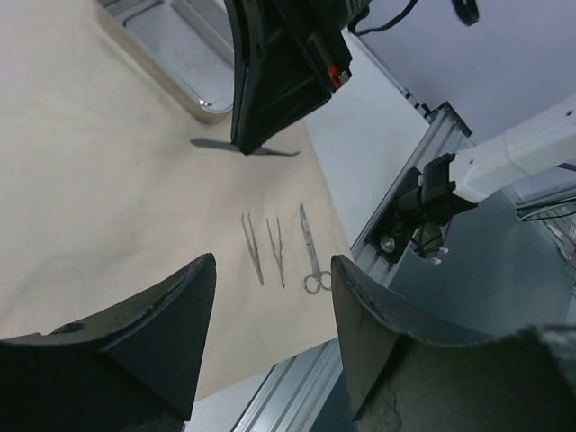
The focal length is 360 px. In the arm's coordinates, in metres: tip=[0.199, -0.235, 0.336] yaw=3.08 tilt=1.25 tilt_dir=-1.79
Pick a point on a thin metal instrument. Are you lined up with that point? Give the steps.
Thin metal instrument: at (253, 247)
Going straight down, the gripper lands at: (170, 311)
Gap right in the image ≈ 0.102 m
Gap up in the image ≈ 0.092 m
Image right, in the arm's axes = (cos(yaw), sin(yaw)) = (cos(3.08), sin(3.08)) = (-0.998, 0.062)
Image up, in the arm's axes = (-sin(yaw), cos(yaw)) = (-0.062, -0.998)
Move = gap right × image right + gap up × image up = 0.102 × (-0.998, 0.062) + 0.092 × (-0.062, -0.998) = (-0.107, -0.085) m
New position = tip + move = (0.199, -0.235) + (-0.107, -0.085) = (0.092, -0.320) m
Distance to move = √((-0.107)² + (-0.085)²) = 0.137 m
Lined up (within 0.02 m)? 0.137 ≥ 0.02, so no
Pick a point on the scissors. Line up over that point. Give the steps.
Scissors: at (317, 274)
Going straight down, the gripper lands at: (170, 311)
Gap right in the image ≈ 0.204 m
Gap up in the image ≈ 0.063 m
Image right, in the arm's axes = (cos(yaw), sin(yaw)) = (cos(3.08), sin(3.08)) = (-0.998, 0.062)
Image up, in the arm's axes = (-sin(yaw), cos(yaw)) = (-0.062, -0.998)
Move = gap right × image right + gap up × image up = 0.204 × (-0.998, 0.062) + 0.063 × (-0.062, -0.998) = (-0.207, -0.050) m
New position = tip + move = (0.199, -0.235) + (-0.207, -0.050) = (-0.008, -0.285) m
Distance to move = √((-0.207)² + (-0.050)²) = 0.213 m
Lined up already (within 0.02 m)? 0.213 ≥ 0.02, so no
